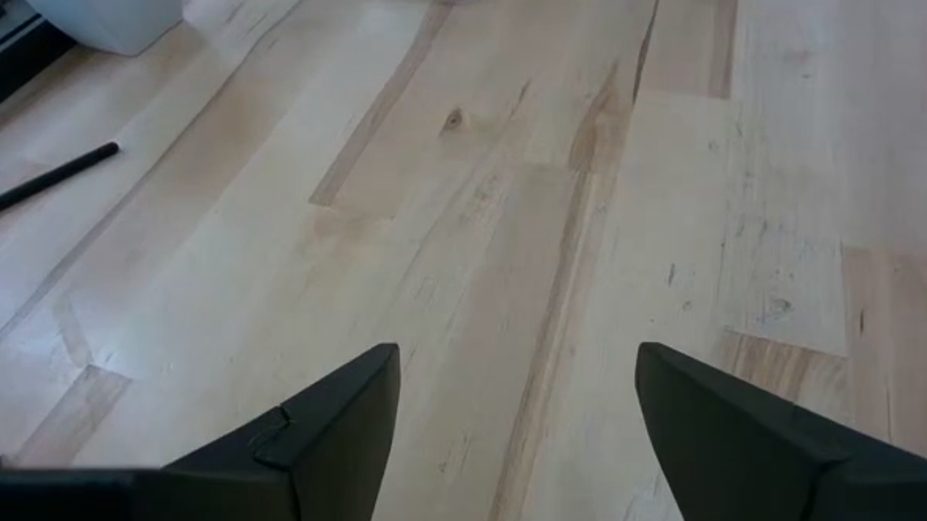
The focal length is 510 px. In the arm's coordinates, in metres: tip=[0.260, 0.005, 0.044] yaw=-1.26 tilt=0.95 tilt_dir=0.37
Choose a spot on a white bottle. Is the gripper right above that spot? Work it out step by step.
White bottle: pixel (117, 19)
Spot straight below the gripper: (523, 441)
Error right in the picture ≈ -0.231 m
Error up in the picture ≈ 0.251 m
Picture right, in the arm's axes = (cos(yaw), sin(yaw)) = (cos(-1.26), sin(-1.26)) = (0.306, -0.952)
Picture up, in the arm's axes = (-sin(yaw), cos(yaw)) = (0.952, 0.306)
Move = error right · picture right + error up · picture up = -0.231 · (0.306, -0.952) + 0.251 · (0.952, 0.306) = (0.168, 0.297) m
New position = tip + move = (0.260, 0.005) + (0.168, 0.297) = (0.428, 0.302) m
Distance to move = √(0.168² + 0.297²) = 0.341 m
Lined up (within 0.02 m)? 0.341 ≥ 0.02, so no
